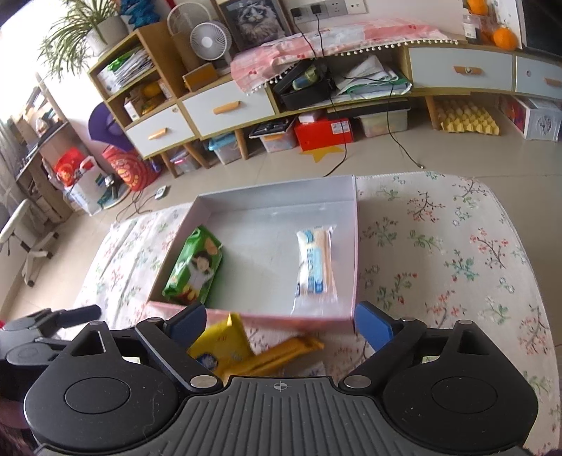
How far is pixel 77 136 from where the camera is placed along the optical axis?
55.99 inches

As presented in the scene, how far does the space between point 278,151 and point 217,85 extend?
1.346 ft

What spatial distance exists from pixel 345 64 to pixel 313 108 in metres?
0.242

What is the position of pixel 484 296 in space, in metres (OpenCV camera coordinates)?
(0.214, 0.058, 0.211)

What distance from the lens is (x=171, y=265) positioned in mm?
345

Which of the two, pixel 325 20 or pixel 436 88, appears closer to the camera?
pixel 436 88

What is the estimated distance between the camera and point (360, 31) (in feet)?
2.221

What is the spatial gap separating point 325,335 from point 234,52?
3.925 ft

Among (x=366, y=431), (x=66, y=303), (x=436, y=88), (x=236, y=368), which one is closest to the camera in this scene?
(x=366, y=431)

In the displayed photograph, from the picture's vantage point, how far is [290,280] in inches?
12.20

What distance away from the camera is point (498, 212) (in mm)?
259

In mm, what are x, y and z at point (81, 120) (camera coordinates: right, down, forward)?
(-1412, -863, 1297)

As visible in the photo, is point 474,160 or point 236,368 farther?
point 474,160

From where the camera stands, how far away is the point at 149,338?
0.075 m

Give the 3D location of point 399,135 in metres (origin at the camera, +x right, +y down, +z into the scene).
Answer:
(0.485, -0.437, 0.937)

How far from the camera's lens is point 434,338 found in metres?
0.075

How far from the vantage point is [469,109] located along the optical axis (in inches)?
33.49

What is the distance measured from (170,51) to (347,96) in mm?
789

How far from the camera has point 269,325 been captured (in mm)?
261

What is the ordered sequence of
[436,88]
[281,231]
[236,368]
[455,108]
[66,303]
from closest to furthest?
[236,368] → [281,231] → [436,88] → [455,108] → [66,303]

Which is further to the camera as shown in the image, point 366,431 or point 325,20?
point 325,20

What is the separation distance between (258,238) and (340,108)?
0.773 metres

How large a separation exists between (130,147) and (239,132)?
67.5 centimetres
